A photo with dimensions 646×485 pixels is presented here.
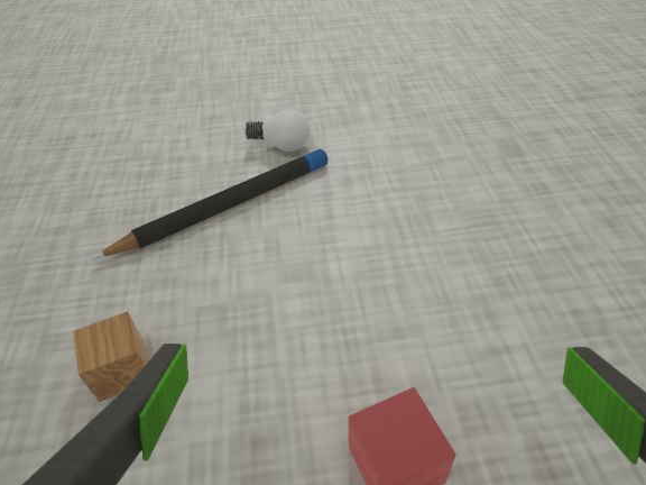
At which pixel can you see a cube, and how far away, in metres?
(109, 355), 0.194 metres

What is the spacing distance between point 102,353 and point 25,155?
19.8 centimetres

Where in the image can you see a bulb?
[280, 130]

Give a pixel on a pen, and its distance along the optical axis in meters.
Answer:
(217,203), 0.272 meters

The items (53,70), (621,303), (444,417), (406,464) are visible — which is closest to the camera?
(406,464)

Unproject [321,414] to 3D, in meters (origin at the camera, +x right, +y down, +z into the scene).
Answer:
(-0.001, 0.067, 0.196)

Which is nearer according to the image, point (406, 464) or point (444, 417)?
point (406, 464)

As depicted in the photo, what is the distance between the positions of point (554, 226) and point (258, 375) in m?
0.170

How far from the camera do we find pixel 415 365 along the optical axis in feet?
0.686

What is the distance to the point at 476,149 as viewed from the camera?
1.021ft

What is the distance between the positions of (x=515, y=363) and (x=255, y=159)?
191 mm

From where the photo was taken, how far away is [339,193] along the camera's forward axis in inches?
11.32

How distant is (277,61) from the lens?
40.6 cm

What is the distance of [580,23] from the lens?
43.4 cm

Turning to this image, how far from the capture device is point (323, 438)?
0.190 m

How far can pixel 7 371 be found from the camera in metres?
0.216

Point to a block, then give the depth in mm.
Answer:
(399, 448), 160 mm

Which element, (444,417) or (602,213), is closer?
(444,417)

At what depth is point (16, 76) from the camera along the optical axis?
404 mm

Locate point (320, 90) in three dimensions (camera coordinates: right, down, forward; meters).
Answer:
(-0.002, -0.113, 0.370)

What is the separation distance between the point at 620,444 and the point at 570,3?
0.481 m
